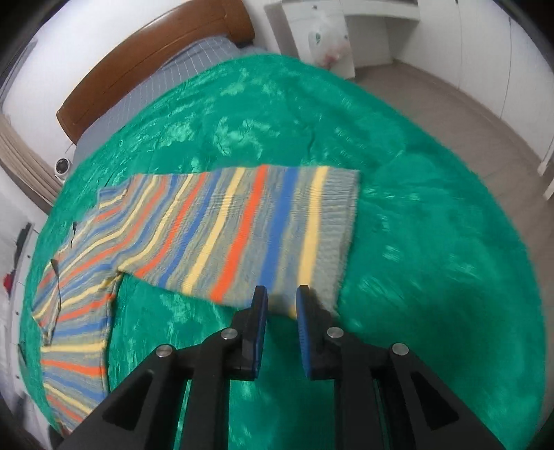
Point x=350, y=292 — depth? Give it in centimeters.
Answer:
10.9 cm
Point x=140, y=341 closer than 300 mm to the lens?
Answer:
yes
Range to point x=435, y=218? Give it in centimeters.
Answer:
10.7 cm
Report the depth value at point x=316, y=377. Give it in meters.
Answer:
0.063 m
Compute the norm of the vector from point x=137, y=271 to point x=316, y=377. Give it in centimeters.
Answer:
19.0 cm
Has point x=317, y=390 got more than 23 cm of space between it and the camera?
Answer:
no
